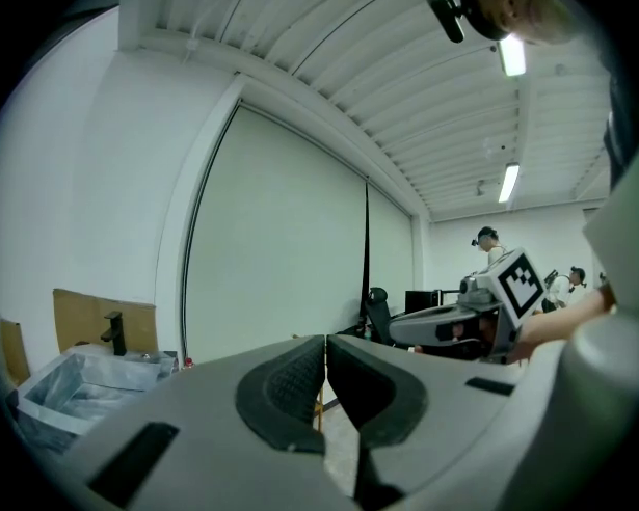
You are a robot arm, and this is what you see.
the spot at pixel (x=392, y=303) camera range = 2.31 meters
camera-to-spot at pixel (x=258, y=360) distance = 0.07 meters
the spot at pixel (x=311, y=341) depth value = 0.10 meters
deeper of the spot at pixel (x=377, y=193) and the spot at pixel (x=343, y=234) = the spot at pixel (x=377, y=193)
